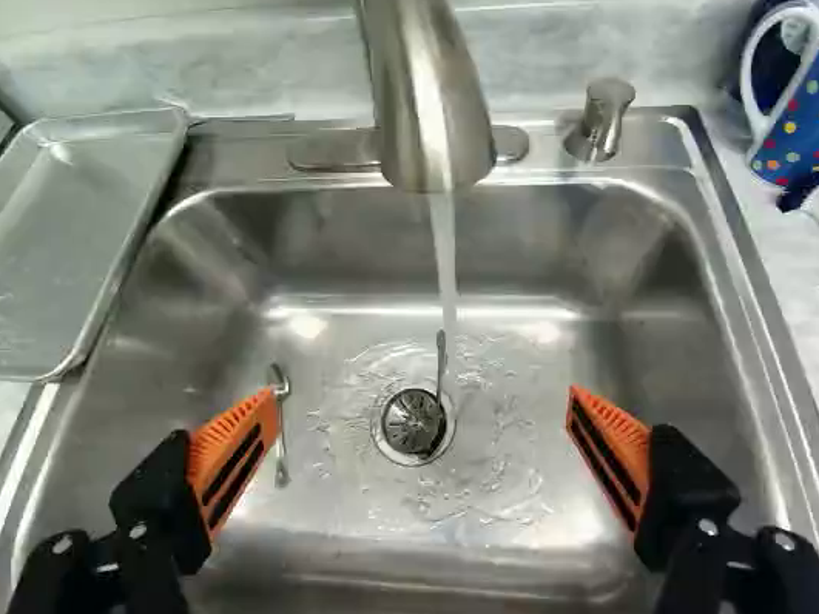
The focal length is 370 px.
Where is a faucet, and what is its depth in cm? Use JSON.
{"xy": [431, 110], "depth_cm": 14.7}
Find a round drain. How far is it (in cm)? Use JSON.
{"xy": [414, 428], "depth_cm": 49.0}
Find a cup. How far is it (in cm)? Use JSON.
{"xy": [804, 134], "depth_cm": 30.3}
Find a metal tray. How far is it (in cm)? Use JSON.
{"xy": [13, 295], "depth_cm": 36.1}
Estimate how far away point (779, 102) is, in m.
0.313
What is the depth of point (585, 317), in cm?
49.5
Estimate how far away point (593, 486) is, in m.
0.429
